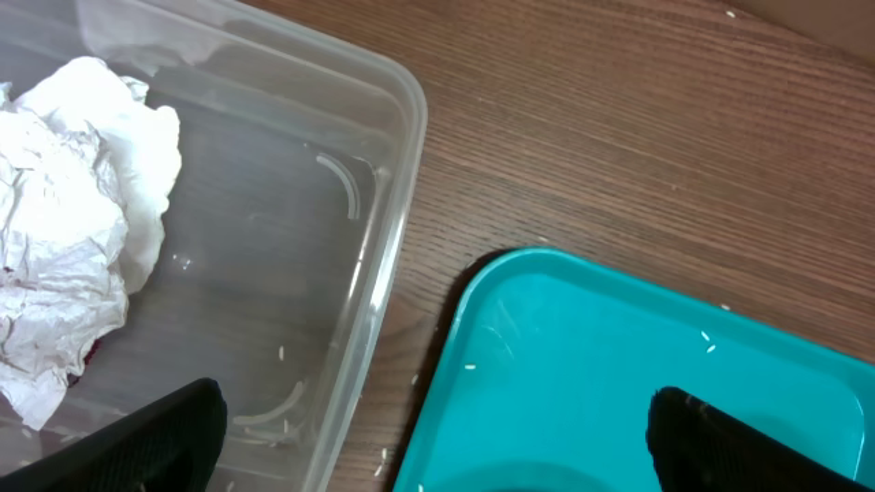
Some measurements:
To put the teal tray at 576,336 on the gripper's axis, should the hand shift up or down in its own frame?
down
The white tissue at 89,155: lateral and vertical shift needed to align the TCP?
5.7 inches to the left, 1.0 inches up
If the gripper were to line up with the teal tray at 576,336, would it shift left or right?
right
